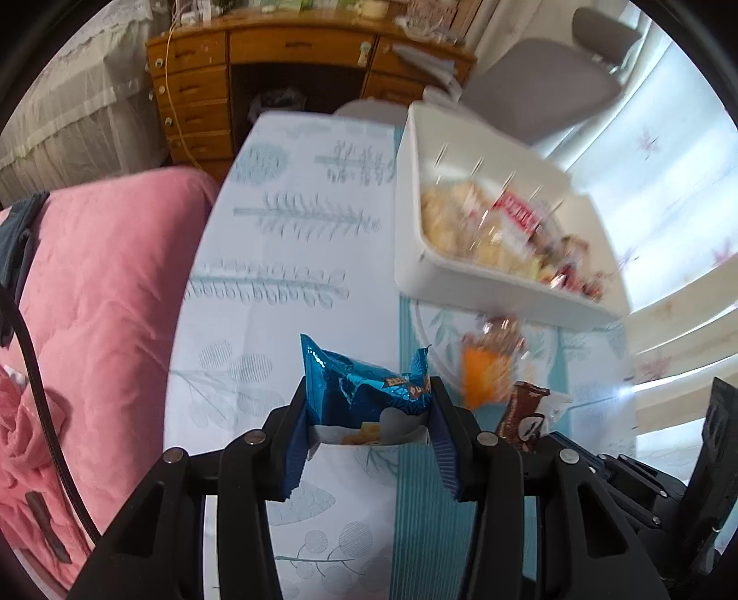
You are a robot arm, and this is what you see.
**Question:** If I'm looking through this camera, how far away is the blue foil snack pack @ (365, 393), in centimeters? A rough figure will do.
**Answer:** ~9 cm

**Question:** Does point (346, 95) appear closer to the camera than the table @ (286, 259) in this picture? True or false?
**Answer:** false

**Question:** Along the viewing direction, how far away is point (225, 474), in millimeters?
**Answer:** ~57 mm

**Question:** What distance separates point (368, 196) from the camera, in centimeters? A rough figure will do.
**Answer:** ~31 cm

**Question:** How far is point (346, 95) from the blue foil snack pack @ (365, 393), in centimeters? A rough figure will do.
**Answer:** ~141 cm

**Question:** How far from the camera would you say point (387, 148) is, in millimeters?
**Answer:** ~354 mm

